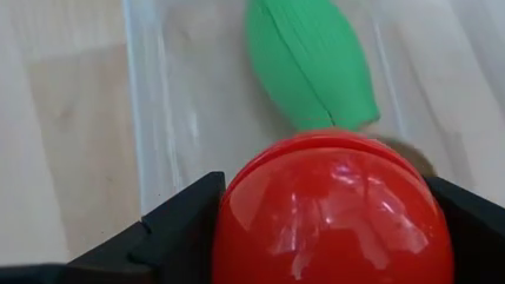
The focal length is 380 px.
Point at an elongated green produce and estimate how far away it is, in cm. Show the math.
Location: (309, 61)
Opposite edges: (256, 71), (350, 24)
Span in the image = sqrt((350 - 256)^2 + (71 - 24)^2) = 105 px
True span ≈ 4.4 cm
Distance = focal length * true span / span in the image = 380 * 4.4 / 105 = 15.9 cm
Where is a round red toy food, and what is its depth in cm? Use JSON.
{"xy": [334, 262], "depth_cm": 7.2}
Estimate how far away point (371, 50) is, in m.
0.213
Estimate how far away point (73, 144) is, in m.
0.164
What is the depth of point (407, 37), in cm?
22.1
